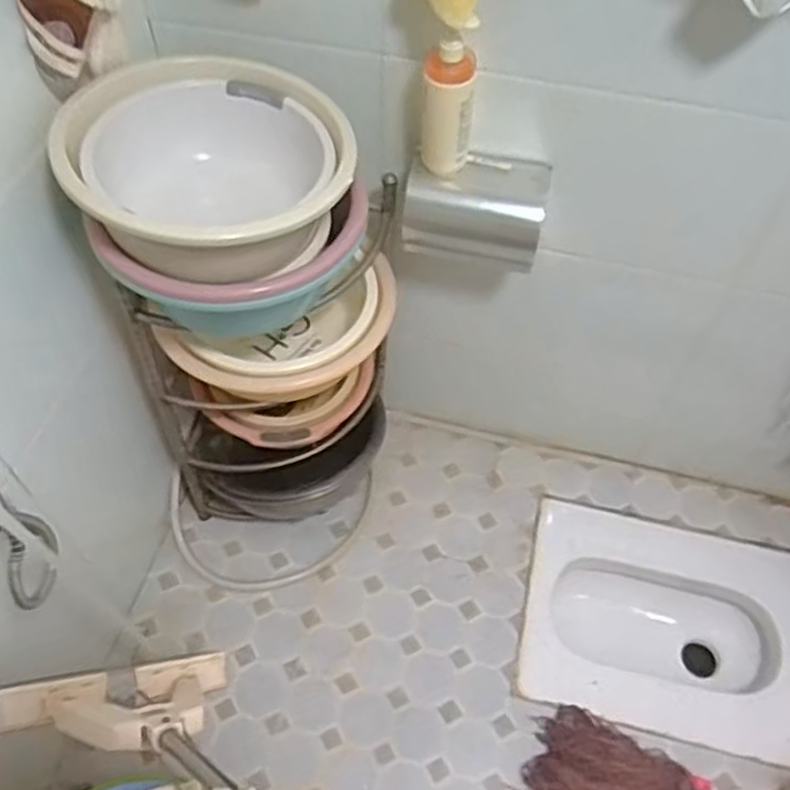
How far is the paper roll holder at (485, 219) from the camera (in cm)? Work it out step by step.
Edge pixels: (402, 196), (545, 218)
Real size: about 21.2 cm
Size in the image = sqrt((545 - 402)^2 + (218 - 196)^2) = 145 px
Focal length: about 750 px
Distance = focal length * real size / size in the image = 750 * 21.2 / 145 = 109.7 cm
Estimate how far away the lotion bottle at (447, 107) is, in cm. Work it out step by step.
Edge pixels: (452, 38), (444, 176)
Real size: about 18.7 cm
Size in the image = sqrt((452 - 444)^2 + (176 - 38)^2) = 138 px
Distance = focal length * real size / size in the image = 750 * 18.7 / 138 = 101.6 cm
